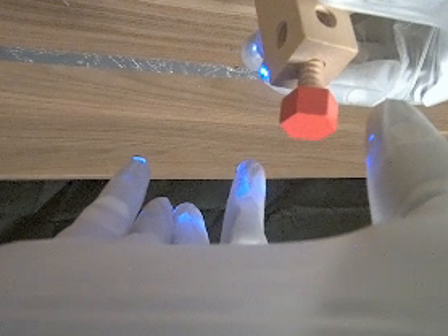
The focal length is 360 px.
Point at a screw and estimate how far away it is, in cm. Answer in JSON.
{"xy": [308, 105], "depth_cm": 15.5}
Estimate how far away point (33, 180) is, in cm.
54.4
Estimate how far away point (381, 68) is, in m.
0.200
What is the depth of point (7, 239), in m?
0.520
